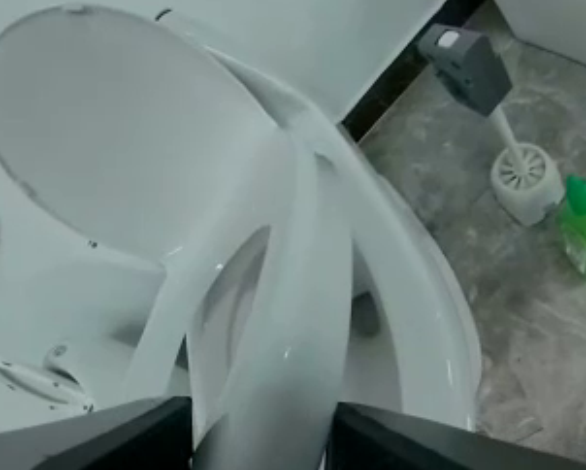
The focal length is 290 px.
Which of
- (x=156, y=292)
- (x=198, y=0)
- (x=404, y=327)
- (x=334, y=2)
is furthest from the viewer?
(x=156, y=292)

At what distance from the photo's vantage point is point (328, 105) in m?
0.76

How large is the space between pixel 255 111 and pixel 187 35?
0.12 meters

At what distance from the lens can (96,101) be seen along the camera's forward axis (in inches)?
12.84

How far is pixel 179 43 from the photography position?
305mm

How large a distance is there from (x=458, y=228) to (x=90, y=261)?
1.07 m

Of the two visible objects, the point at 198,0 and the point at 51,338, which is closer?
the point at 198,0

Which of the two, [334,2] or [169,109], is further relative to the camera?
[334,2]

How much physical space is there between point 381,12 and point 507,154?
1.493 ft

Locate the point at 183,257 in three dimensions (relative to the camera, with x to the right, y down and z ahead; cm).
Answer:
(-17.6, 3.4, 44.7)

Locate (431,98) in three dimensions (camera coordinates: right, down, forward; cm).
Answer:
(35.7, -35.0, 70.1)

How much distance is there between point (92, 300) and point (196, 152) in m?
0.96

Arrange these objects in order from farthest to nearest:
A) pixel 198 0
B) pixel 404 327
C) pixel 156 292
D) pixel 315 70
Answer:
pixel 156 292, pixel 315 70, pixel 198 0, pixel 404 327

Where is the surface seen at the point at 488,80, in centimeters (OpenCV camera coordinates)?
(20.4, -16.2, 26.7)

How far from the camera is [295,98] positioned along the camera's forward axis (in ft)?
1.25

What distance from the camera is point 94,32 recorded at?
0.28m

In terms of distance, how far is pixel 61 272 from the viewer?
84.7 centimetres

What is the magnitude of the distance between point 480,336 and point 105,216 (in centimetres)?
67.5

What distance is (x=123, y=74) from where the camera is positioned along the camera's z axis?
1.032 feet

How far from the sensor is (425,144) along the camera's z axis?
0.68 meters

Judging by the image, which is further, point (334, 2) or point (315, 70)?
point (315, 70)

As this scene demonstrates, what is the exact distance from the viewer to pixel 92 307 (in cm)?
101.1

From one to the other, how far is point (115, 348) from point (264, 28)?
113.5 cm
